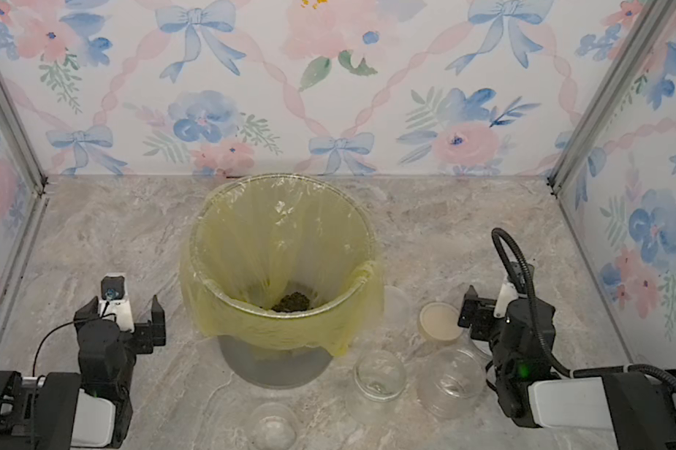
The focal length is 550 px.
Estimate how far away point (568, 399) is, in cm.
62.4
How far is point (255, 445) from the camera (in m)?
0.873
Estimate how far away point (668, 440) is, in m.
0.472
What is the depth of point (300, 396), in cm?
91.9
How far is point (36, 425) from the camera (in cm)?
48.3
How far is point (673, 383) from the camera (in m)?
0.534
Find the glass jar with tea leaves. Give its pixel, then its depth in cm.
(380, 375), 93.3 cm
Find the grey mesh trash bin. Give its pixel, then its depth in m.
(275, 367), 0.951 m
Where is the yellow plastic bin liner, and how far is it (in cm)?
(302, 248), 89.6 cm
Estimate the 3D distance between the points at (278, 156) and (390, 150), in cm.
25.1
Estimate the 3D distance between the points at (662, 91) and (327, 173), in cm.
64.7
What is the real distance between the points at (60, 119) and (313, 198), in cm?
62.1
